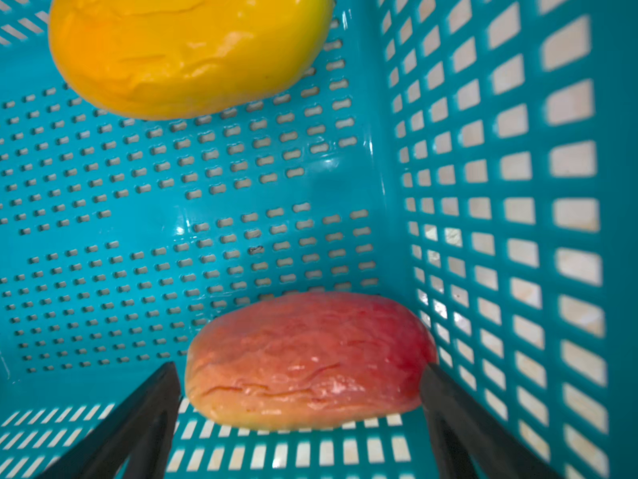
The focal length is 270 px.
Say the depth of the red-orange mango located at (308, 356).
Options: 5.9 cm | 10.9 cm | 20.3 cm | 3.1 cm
10.9 cm
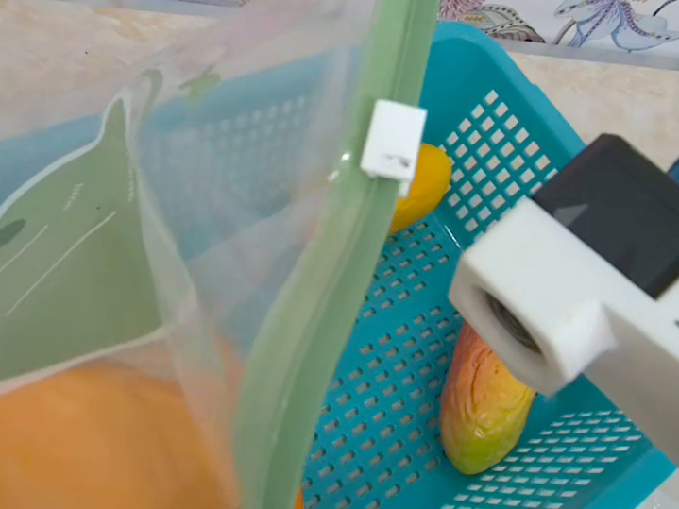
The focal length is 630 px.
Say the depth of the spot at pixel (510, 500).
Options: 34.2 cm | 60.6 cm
34.2 cm
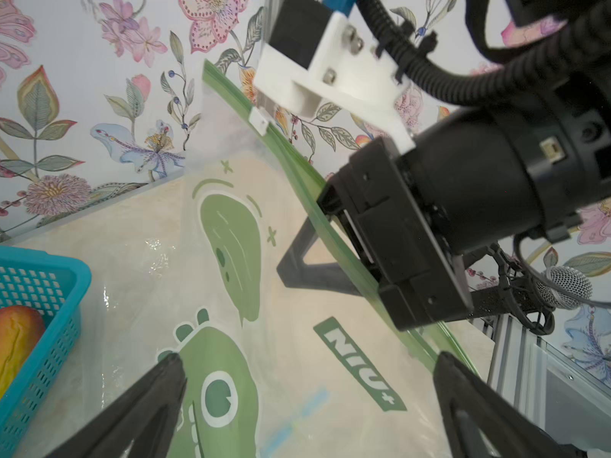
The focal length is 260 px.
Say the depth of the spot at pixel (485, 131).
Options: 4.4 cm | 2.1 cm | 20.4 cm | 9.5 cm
9.5 cm
